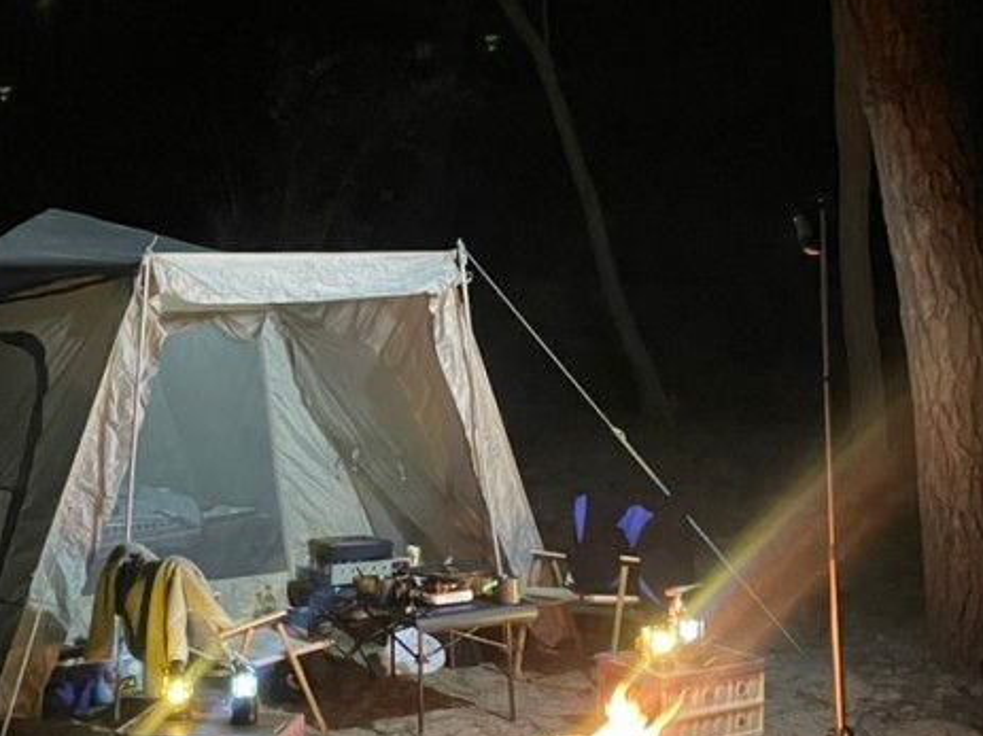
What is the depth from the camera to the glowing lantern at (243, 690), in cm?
472.7
